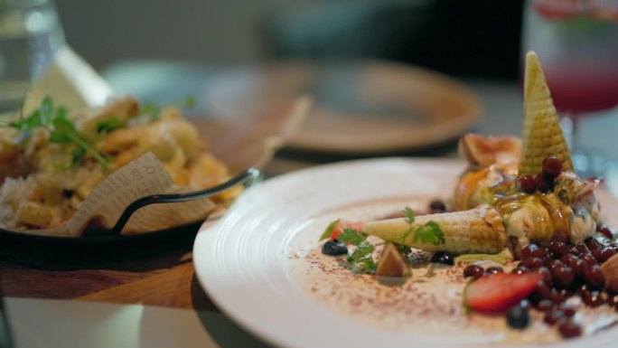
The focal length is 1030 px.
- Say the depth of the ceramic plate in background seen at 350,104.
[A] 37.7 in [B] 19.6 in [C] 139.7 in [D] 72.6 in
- [A] 37.7 in
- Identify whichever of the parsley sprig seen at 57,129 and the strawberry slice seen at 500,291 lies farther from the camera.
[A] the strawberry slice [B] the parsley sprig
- [B] the parsley sprig
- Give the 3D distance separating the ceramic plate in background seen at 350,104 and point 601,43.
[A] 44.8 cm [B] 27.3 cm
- [B] 27.3 cm
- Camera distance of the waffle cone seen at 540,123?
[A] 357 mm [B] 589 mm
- [B] 589 mm
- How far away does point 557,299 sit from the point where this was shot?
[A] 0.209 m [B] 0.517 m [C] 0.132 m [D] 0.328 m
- [B] 0.517 m
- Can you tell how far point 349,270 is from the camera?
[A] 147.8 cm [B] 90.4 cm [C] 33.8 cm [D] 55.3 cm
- [D] 55.3 cm
